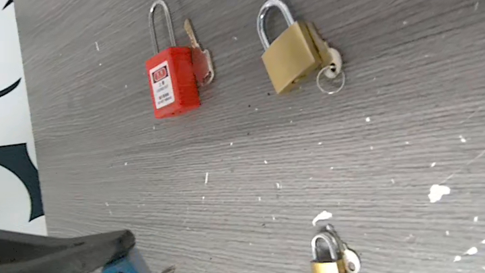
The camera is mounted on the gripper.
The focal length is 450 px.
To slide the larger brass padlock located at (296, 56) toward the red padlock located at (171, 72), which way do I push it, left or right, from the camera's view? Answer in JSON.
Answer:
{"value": "left"}
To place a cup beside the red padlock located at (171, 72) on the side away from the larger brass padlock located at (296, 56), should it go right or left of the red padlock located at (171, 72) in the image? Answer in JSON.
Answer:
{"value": "left"}
